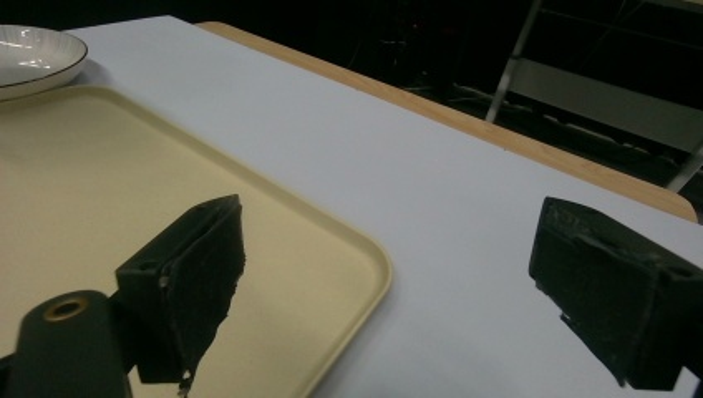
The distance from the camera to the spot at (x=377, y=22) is 1490mm.
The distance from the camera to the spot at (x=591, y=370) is 210mm.
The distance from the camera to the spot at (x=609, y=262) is 69mm.
